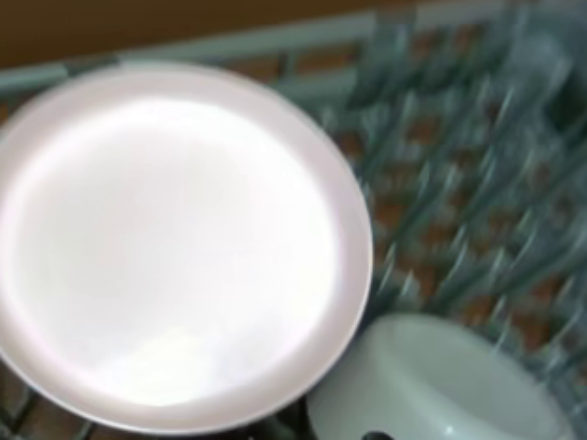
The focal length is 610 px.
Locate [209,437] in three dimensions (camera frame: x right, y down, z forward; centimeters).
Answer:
(-4.6, 11.9, 32.8)

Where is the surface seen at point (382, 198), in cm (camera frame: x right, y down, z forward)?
(5.8, -1.4, 43.2)

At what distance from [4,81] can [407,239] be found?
26.4cm

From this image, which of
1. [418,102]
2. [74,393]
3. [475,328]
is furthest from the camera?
[418,102]

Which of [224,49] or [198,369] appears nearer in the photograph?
[198,369]

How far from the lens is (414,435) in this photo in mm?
252

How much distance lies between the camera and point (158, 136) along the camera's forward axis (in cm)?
30.3

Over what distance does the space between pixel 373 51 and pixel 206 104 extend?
5.52 inches

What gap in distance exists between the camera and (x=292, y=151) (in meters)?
0.313

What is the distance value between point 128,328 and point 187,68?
14.0cm

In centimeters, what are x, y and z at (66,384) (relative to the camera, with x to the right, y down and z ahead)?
(-9.2, 6.7, 23.5)

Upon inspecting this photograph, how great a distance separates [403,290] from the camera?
38.4cm

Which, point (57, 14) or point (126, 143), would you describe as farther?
point (57, 14)

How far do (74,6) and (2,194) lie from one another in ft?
0.540

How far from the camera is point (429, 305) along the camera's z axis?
40.0 centimetres

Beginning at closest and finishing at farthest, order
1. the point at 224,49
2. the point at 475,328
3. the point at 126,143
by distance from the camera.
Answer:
1. the point at 126,143
2. the point at 224,49
3. the point at 475,328

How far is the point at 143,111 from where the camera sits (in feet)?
0.999

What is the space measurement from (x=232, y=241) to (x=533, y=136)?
280 mm

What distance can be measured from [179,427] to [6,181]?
137 mm

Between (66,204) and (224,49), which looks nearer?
(66,204)

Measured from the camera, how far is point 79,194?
27.8 centimetres

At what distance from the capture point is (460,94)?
1.509ft

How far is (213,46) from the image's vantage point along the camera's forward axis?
36.1 cm
